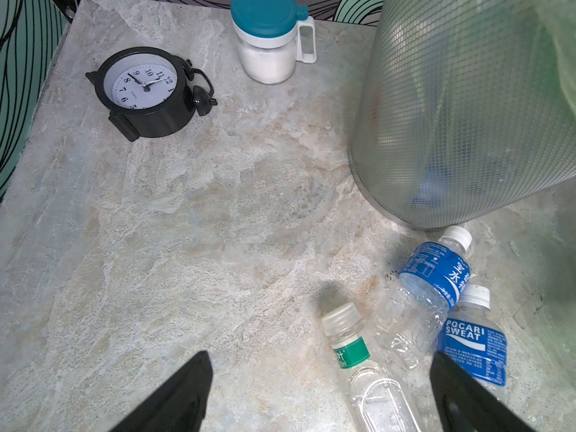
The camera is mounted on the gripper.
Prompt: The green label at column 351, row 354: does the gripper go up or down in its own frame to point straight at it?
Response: down

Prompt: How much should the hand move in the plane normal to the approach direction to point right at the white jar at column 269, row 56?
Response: left: 6.6 centimetres, up: 12.8 centimetres

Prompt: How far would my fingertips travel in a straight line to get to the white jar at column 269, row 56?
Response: ~36.2 centimetres

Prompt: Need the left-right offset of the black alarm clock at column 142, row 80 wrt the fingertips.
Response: left: 23.0 centimetres

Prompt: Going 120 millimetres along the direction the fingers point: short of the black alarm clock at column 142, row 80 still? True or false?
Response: true

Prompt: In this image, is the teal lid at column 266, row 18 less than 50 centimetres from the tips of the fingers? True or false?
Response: true

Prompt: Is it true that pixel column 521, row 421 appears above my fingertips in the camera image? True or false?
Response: false

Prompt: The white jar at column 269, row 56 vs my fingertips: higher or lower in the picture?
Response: higher

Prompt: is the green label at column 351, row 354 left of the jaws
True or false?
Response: false

